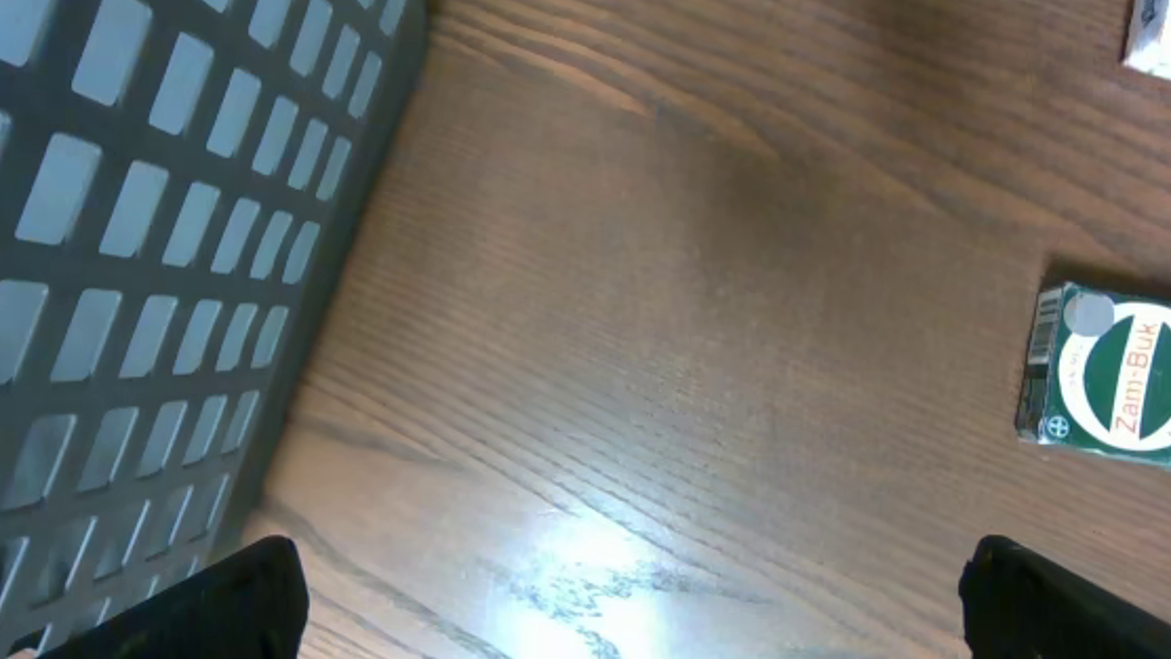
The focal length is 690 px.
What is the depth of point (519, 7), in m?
0.320
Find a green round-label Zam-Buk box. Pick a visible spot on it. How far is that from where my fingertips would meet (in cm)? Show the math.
Where the fingertips would meet: at (618, 578), depth ≈ 9.5 cm
Green round-label Zam-Buk box: at (1129, 354), depth ≈ 25.7 cm
Ahead = object depth - fingertip depth = 25.7 - 9.5 = 16.2 cm
Right of the fingertips ≈ 19.2 cm
Down from the fingertips ≈ -2.7 cm
Straight-line distance = √(ahead² + right² + down²) = √(16.2² + 19.2² + (-2.7)²) = 25.3 cm
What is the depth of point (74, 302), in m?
0.169
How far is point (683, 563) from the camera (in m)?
0.298
